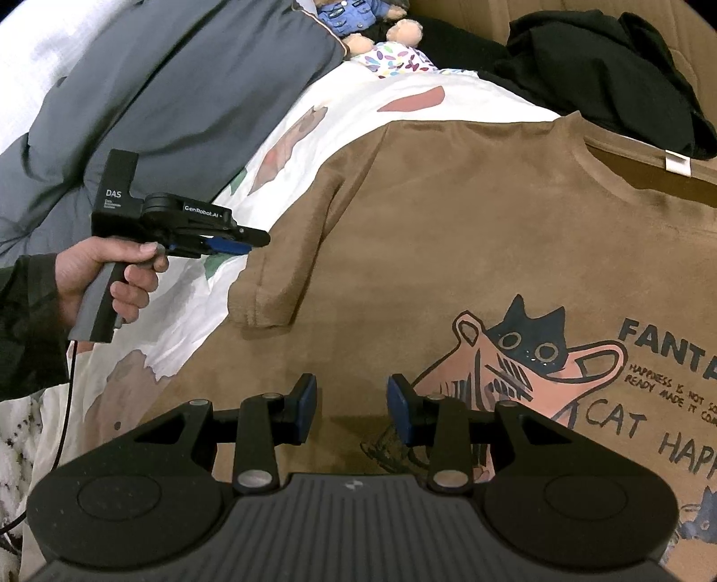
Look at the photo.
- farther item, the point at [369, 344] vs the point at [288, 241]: point at [288, 241]
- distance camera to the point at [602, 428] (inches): 4.2
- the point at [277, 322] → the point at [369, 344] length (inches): 2.9
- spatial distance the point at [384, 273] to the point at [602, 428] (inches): 6.3
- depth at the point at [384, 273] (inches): 8.7
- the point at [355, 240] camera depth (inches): 9.9
